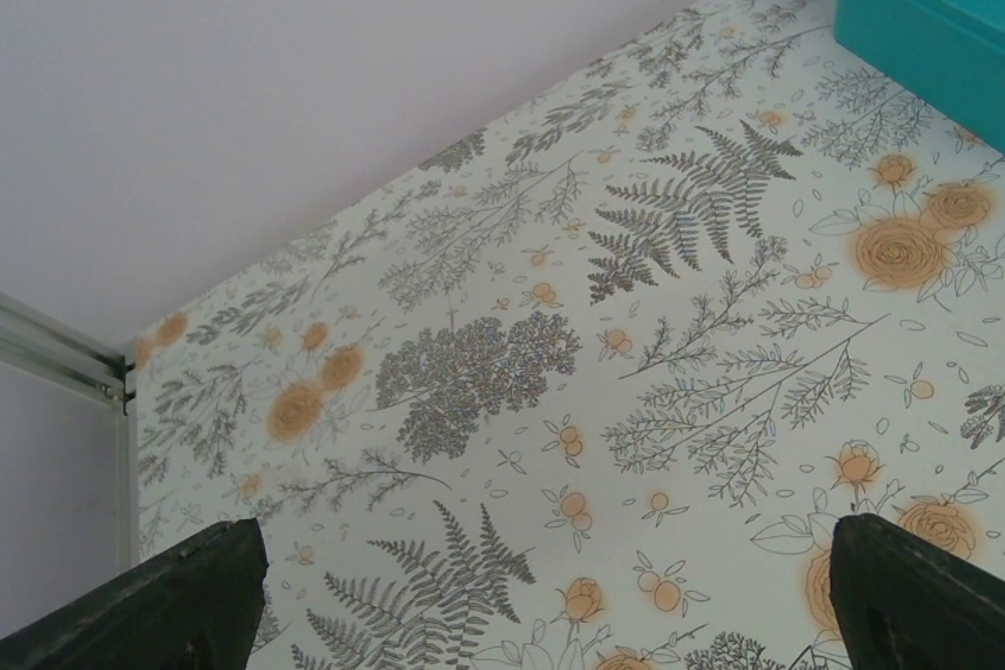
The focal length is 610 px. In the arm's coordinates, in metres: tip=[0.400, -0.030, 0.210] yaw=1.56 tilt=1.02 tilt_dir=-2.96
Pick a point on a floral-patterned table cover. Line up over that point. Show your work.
Floral-patterned table cover: at (716, 314)
Going straight down, the gripper lands at: (686, 647)
Error right in the picture ≈ 0.037 m
Error up in the picture ≈ 0.160 m
Picture right, in the arm's axes = (cos(yaw), sin(yaw)) = (cos(1.56), sin(1.56)) = (0.011, 1.000)
Picture up, in the arm's axes = (-sin(yaw), cos(yaw)) = (-1.000, 0.011)
Move = error right · picture right + error up · picture up = 0.037 · (0.011, 1.000) + 0.160 · (-1.000, 0.011) = (-0.160, 0.039) m
New position = tip + move = (0.400, -0.030) + (-0.160, 0.039) = (0.240, 0.009) m
Length of the move = √((-0.160)² + 0.039²) = 0.165 m
Lined up to begin with (within 0.02 m)? 0.165 ≥ 0.02, so no
